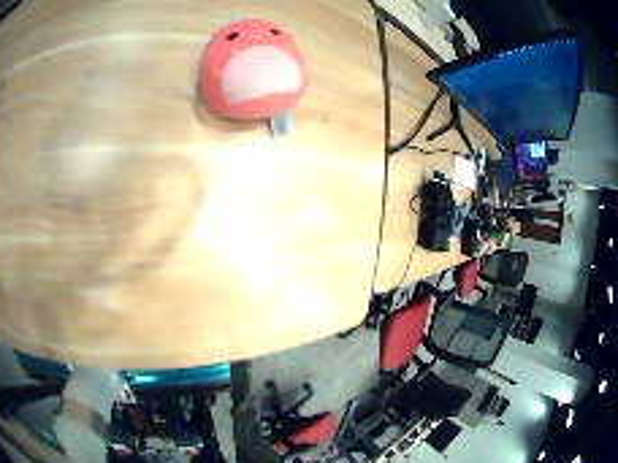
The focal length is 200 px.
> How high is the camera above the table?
About 10.5 inches
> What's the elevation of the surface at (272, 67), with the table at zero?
About 3.4 inches
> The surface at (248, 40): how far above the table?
About 3.4 inches
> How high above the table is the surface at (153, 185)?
About 0.0 inches
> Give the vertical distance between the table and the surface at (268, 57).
About 3.5 inches
